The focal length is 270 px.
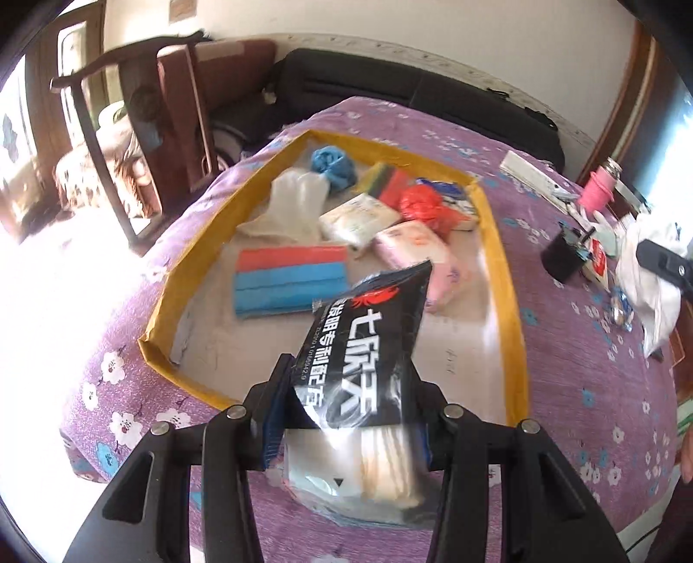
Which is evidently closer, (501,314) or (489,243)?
(501,314)

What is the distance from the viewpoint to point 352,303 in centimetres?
12.1

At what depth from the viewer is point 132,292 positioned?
0.161 m

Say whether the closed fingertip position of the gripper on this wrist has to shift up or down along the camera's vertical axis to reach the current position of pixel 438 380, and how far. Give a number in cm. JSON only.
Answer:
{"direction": "down", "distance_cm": 2.8}

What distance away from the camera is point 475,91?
104.8 centimetres

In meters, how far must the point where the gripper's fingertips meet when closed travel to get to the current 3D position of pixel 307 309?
0.060

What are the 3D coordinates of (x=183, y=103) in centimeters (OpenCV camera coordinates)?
(-70.9, -82.5, 79.1)

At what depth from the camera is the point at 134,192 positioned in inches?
41.83

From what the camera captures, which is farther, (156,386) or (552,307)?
(552,307)

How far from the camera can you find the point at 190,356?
0.150 meters

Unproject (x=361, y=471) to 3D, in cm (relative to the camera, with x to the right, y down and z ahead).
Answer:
(0.5, 5.9, 7.2)

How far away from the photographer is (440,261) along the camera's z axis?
204 millimetres

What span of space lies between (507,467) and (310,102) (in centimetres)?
164.7

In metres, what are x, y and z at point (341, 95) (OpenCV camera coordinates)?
(-0.021, -1.109, 1.214)

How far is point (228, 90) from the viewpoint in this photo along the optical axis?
3.320 ft

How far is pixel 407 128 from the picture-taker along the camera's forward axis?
48.9 cm

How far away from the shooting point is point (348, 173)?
26.5 centimetres

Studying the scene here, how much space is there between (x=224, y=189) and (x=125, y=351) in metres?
0.191

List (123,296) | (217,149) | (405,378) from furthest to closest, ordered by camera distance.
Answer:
(217,149)
(123,296)
(405,378)

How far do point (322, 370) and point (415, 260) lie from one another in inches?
5.16

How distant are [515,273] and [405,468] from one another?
0.268m

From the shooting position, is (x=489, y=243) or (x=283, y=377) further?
(x=489, y=243)

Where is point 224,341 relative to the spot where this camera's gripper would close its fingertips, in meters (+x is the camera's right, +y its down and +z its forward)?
(-0.080, -0.002, 0.031)

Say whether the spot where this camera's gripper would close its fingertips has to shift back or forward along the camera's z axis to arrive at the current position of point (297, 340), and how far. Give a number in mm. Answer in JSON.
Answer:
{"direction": "forward", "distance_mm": 42}

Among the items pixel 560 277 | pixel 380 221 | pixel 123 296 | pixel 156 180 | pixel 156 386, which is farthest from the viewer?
pixel 156 180

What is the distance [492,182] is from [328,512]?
490 millimetres

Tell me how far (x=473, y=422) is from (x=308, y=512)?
105 mm
